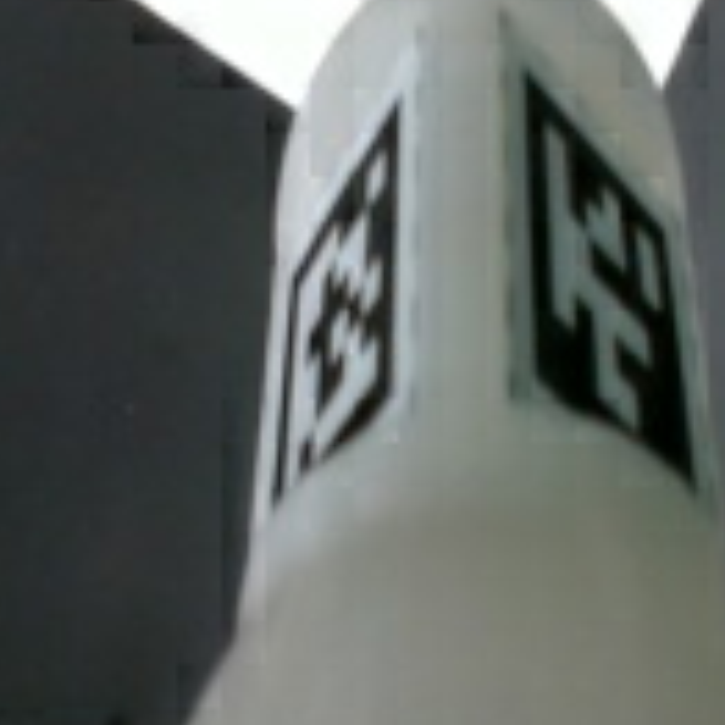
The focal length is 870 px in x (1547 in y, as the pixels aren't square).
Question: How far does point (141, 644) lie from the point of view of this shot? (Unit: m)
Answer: Its depth is about 0.313 meters.

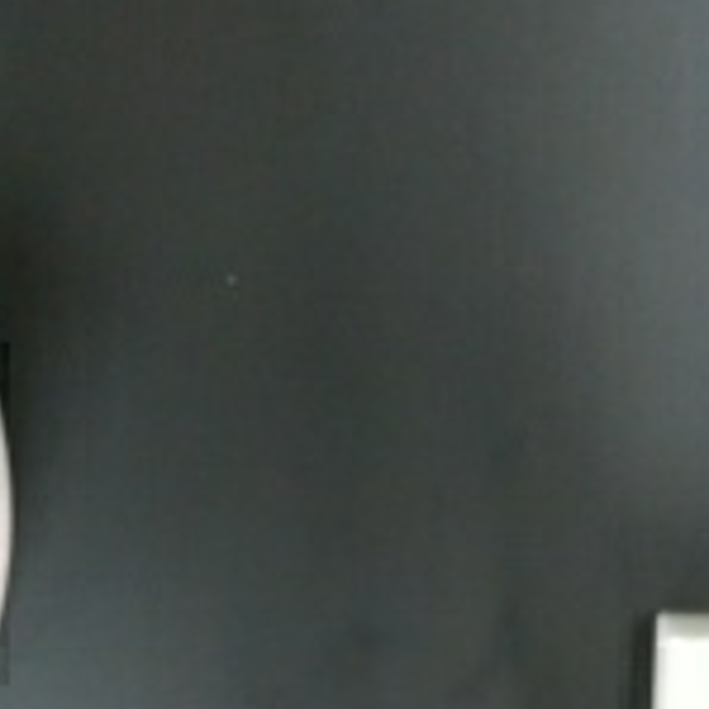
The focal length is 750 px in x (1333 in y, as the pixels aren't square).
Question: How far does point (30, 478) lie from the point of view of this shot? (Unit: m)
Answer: Its depth is about 0.202 meters.

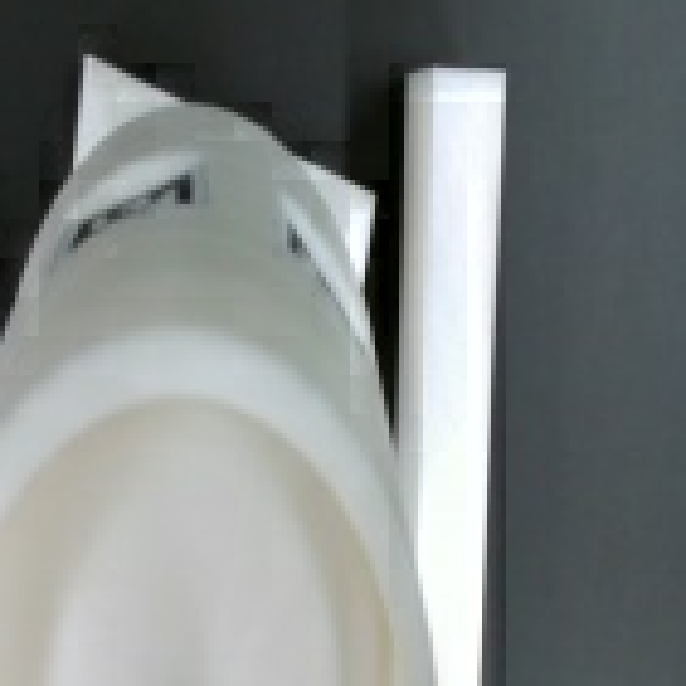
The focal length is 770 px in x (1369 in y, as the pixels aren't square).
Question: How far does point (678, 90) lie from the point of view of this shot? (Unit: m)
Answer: Its depth is about 0.252 meters.

